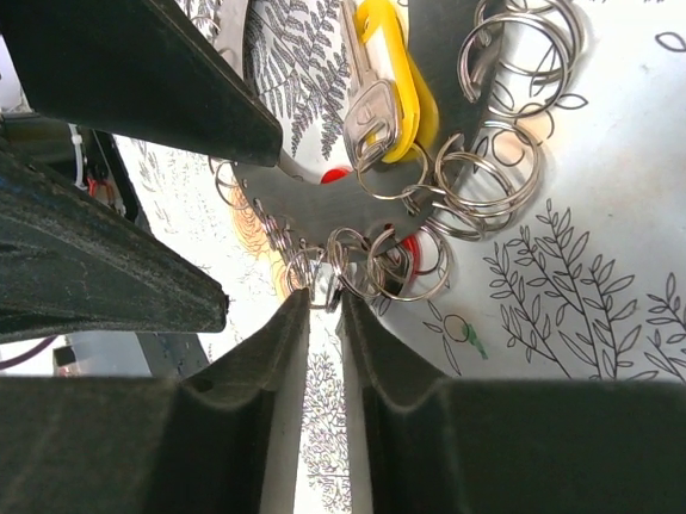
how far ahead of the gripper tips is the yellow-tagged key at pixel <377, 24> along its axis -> 2 inches
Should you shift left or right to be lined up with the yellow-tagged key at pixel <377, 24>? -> Right
